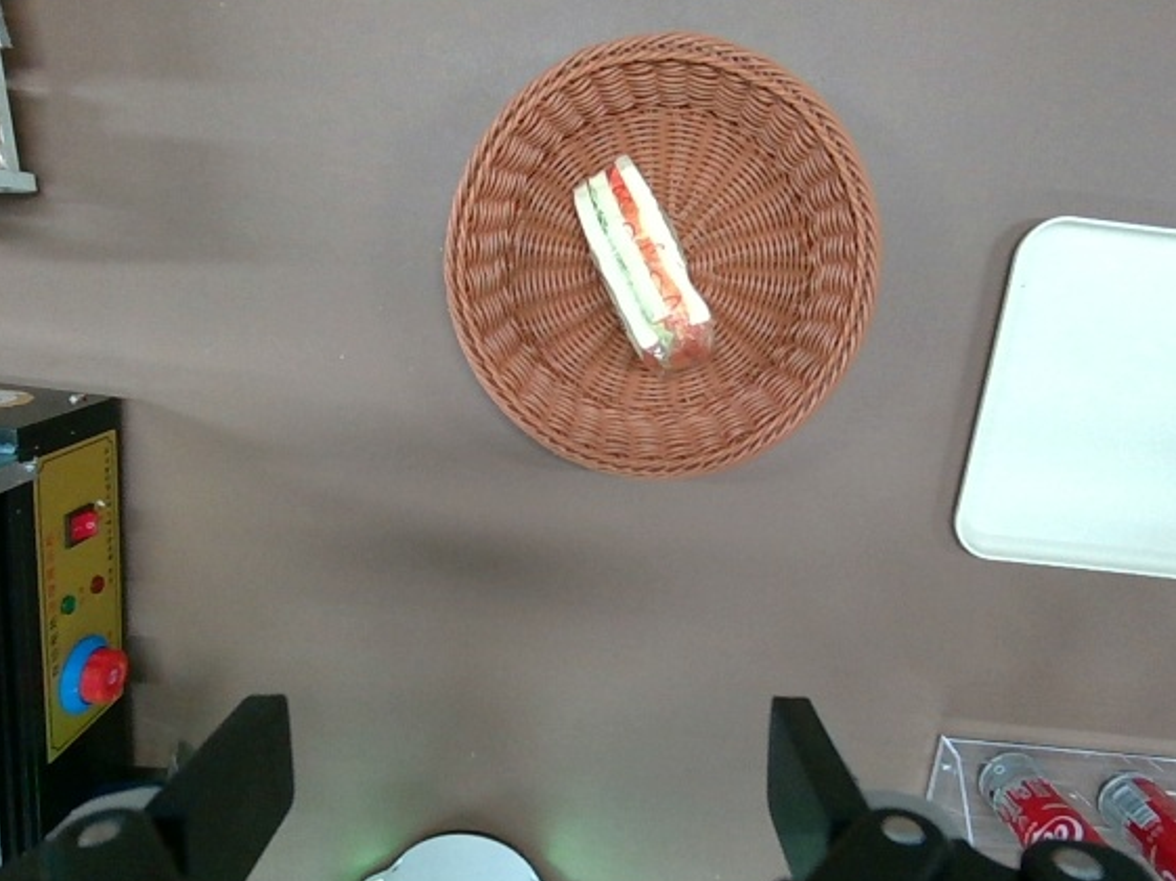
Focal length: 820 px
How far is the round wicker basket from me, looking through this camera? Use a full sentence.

Along the camera's viewing axis, the round wicker basket is 57.9 centimetres out.

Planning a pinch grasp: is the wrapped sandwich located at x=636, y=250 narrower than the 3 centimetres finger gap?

no

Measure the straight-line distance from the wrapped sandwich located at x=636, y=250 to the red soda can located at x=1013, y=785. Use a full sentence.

The direct distance between the wrapped sandwich located at x=636, y=250 and the red soda can located at x=1013, y=785 works out to 53.9 centimetres.

